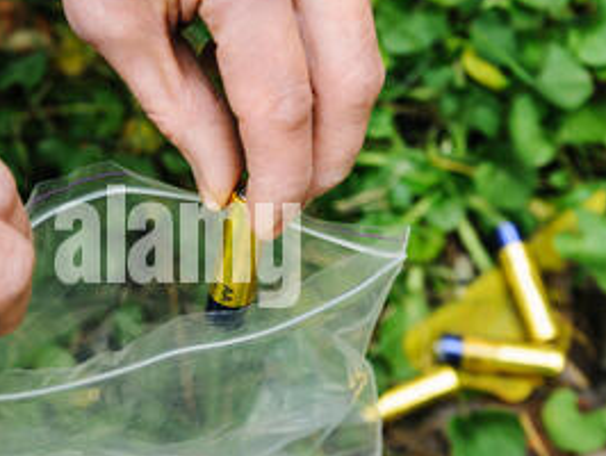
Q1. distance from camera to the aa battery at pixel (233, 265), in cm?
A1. ~40.4 cm

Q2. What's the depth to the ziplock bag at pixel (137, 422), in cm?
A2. ~41.8 cm

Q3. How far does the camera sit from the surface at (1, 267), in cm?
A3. ~35.9 cm

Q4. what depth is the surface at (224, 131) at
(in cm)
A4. ~40.0 cm

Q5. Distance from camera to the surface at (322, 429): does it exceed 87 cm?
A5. No

